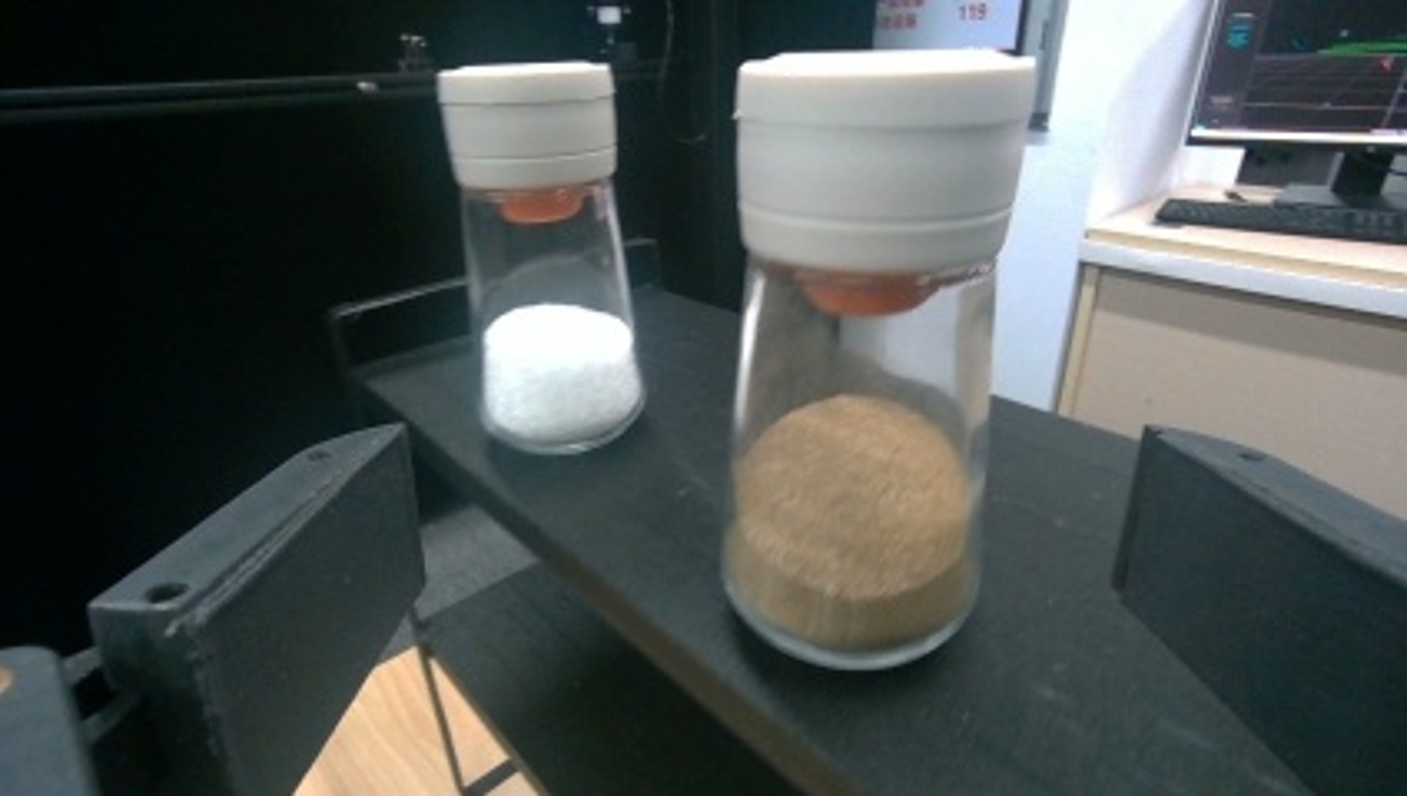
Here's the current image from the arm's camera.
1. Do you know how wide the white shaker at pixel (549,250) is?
Probably around 0.057 m.
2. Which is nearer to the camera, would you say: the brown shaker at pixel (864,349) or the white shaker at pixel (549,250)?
Closer: the brown shaker
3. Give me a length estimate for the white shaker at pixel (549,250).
About 0.140 m.
